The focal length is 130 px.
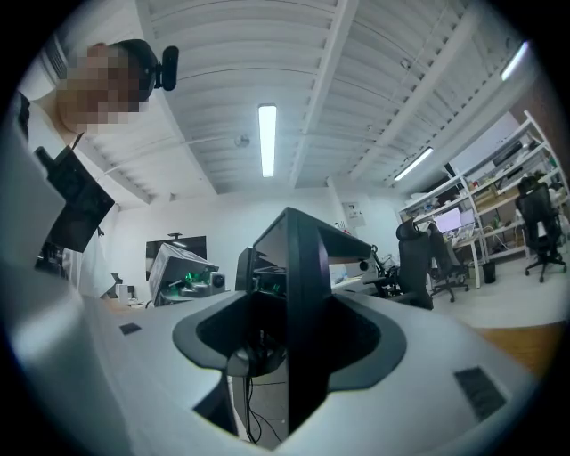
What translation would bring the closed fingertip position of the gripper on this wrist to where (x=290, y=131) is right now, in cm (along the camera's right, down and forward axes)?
(7.6, -152.6, 171.9)

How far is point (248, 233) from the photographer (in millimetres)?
2618

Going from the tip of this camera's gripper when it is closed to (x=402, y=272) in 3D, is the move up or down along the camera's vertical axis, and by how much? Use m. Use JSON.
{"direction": "down", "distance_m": 0.391}

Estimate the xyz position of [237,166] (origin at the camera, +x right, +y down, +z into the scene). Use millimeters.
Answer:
(-944, -1146, 2381)

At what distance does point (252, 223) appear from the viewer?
2.696 meters

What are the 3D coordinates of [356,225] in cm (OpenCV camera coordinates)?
(154.6, -1.3, 275.5)

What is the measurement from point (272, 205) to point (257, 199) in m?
0.357

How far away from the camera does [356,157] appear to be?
255.0 cm

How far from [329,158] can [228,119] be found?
1983 mm

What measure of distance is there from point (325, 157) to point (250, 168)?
60.25 inches

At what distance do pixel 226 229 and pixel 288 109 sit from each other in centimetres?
233.1

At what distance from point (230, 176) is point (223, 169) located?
0.266 m

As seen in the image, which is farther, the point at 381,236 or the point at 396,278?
the point at 381,236

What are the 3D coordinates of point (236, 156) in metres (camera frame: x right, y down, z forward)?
(-0.878, -1.235, 2.129)

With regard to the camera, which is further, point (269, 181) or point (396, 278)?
point (269, 181)

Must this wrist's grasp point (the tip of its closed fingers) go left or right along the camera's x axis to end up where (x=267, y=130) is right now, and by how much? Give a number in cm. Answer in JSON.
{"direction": "left", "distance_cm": 20.5}

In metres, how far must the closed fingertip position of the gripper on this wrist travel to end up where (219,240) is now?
2.752

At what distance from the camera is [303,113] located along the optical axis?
60.83 inches

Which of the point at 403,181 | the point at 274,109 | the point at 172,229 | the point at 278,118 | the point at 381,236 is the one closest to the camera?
the point at 274,109

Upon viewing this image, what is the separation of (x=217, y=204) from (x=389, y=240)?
13.545ft

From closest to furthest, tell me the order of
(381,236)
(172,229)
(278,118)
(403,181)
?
1. (278,118)
2. (172,229)
3. (381,236)
4. (403,181)

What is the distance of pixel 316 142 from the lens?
6.997 ft

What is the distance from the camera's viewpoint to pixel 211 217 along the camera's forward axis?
2.629m

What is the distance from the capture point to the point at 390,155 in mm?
2471

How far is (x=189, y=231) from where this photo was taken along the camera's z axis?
8.136ft

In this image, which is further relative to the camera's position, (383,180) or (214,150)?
(383,180)

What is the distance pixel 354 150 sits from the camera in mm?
2371
